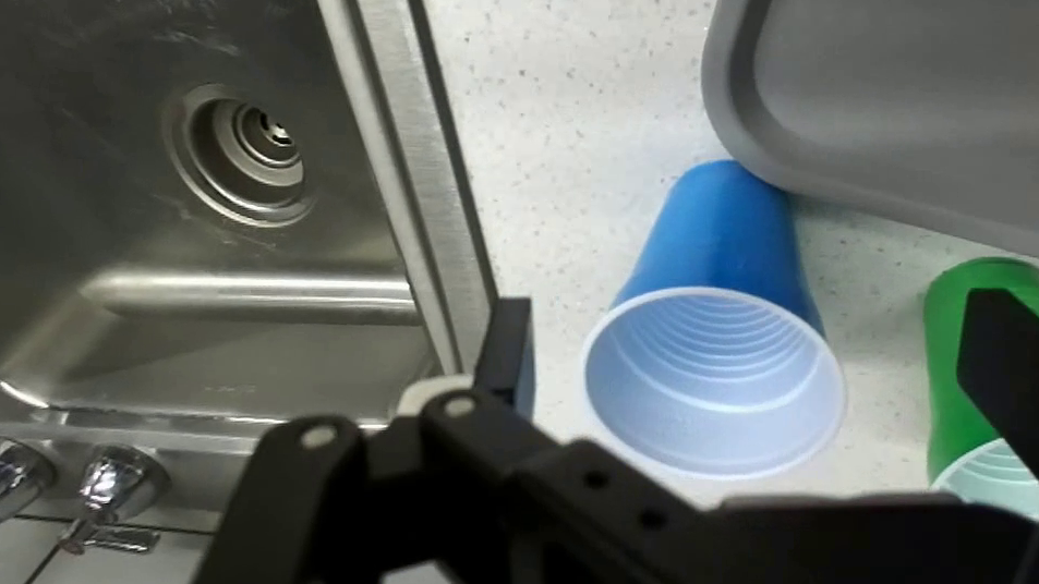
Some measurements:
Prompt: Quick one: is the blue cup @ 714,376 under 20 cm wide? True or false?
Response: true

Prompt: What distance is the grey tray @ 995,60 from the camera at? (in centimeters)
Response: The depth is 30.7 cm.

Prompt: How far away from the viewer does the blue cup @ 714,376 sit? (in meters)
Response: The depth is 0.326 m.

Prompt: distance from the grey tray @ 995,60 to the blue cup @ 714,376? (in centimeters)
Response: The distance is about 16.5 cm.

